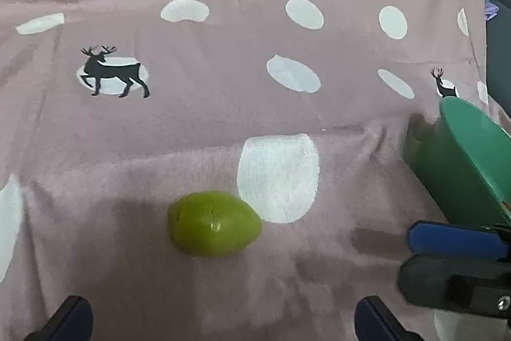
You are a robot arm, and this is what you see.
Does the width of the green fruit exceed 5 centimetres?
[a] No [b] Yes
a
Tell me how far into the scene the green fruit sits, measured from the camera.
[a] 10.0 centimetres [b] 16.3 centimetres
b
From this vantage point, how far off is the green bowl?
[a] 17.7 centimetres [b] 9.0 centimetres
a
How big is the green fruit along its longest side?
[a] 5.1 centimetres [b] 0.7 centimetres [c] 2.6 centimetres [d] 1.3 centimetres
a
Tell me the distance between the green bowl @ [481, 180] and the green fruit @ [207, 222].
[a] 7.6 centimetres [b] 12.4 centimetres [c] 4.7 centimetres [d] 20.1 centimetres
d
